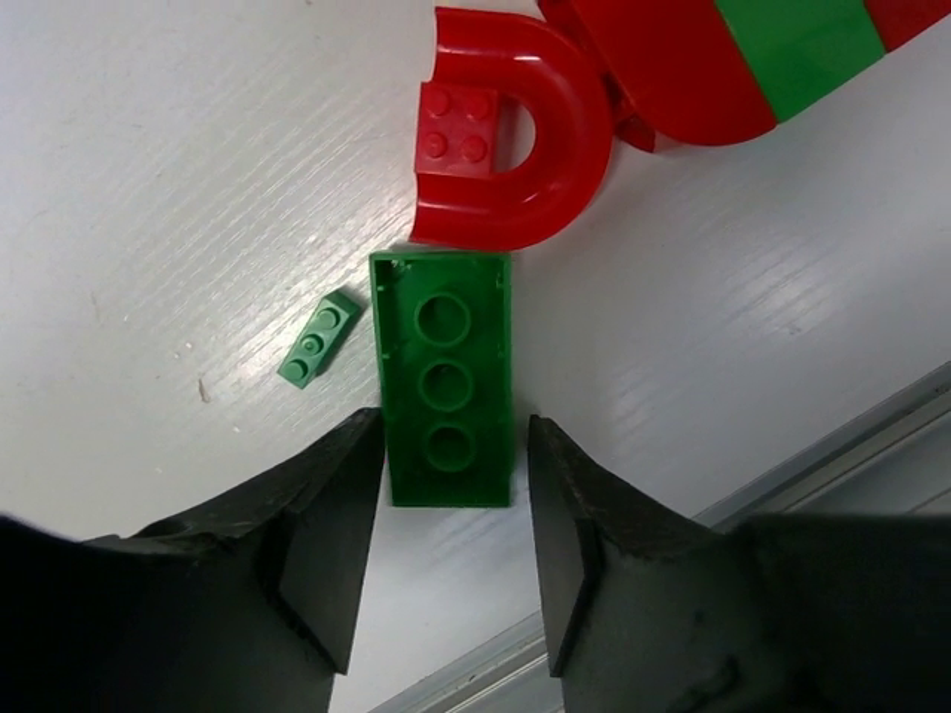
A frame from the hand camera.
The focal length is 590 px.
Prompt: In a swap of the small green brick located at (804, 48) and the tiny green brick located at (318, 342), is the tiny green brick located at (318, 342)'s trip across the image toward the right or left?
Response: right

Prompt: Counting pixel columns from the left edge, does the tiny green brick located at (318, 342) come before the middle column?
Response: yes

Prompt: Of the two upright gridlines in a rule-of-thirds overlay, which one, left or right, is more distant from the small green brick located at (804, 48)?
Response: left

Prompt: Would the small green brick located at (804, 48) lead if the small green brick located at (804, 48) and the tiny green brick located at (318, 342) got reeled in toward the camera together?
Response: yes

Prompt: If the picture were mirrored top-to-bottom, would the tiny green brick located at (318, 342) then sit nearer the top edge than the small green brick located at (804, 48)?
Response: yes

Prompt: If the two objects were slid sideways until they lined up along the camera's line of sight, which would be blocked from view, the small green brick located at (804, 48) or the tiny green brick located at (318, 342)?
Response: the tiny green brick

